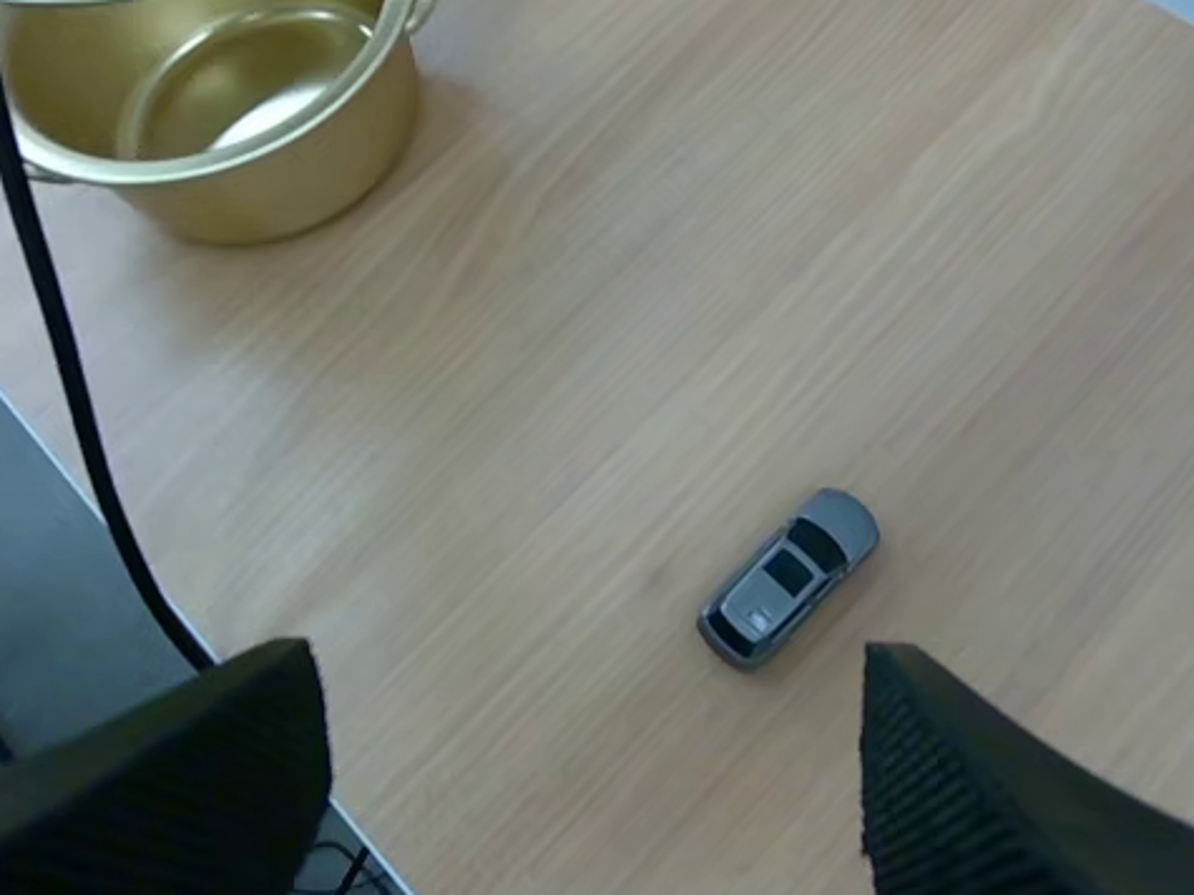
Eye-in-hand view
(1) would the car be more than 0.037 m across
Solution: no
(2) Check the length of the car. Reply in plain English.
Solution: The true length of the car, not its pixel size, is 0.066 m.
